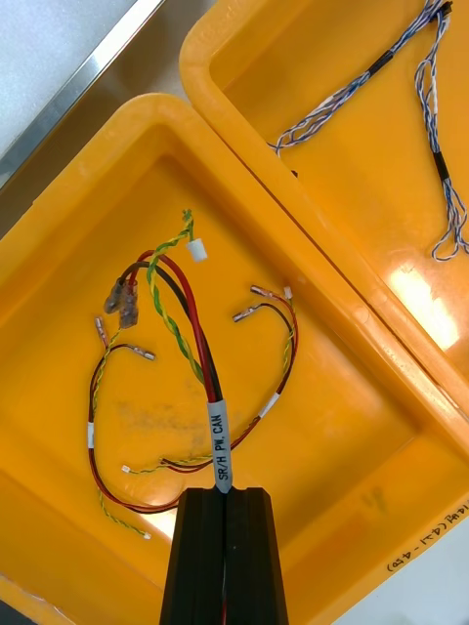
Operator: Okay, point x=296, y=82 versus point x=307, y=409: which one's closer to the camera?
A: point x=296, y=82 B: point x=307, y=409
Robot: A
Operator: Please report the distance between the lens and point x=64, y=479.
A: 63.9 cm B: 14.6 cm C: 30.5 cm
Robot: C
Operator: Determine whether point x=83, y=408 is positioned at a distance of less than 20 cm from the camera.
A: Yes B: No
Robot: B
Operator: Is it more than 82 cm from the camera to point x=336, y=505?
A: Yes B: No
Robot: B
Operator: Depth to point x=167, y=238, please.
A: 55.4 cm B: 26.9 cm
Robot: B
